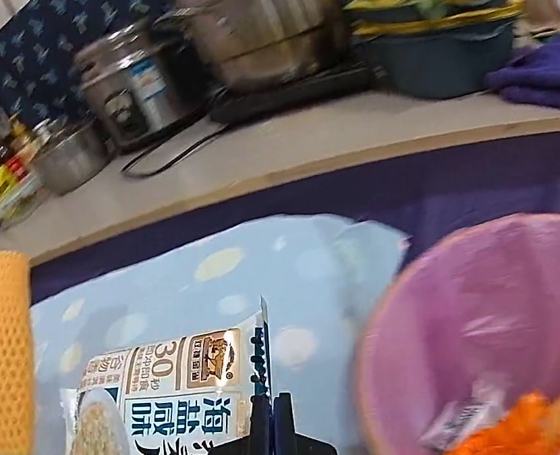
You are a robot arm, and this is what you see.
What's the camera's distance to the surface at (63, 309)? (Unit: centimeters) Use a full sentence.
From the viewpoint of this photo, the surface at (63, 309) is 46.2 cm away.

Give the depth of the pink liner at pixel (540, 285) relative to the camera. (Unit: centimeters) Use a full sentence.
From where the picture was taken, the pink liner at pixel (540, 285) is about 29.3 cm away.

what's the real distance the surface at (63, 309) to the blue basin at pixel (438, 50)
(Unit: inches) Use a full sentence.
The actual distance between the surface at (63, 309) and the blue basin at pixel (438, 50) is close to 21.9 in.

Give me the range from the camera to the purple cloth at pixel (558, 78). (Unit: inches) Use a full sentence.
The camera is separated from the purple cloth at pixel (558, 78) by 15.0 in.

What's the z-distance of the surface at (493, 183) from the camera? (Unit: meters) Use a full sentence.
From the lens, the surface at (493, 183) is about 0.539 m away.

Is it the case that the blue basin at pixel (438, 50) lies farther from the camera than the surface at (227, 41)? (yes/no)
No.

